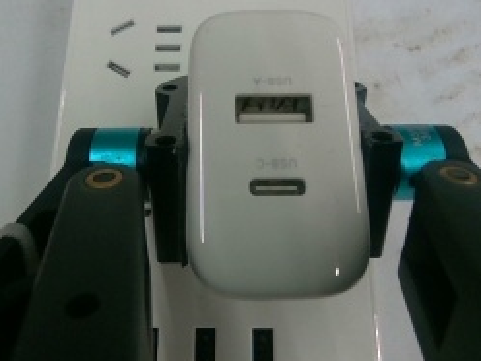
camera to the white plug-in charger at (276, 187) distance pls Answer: 8.3 centimeters
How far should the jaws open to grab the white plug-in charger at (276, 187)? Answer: 3.4 centimeters
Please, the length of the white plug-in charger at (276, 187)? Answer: 5.8 centimeters
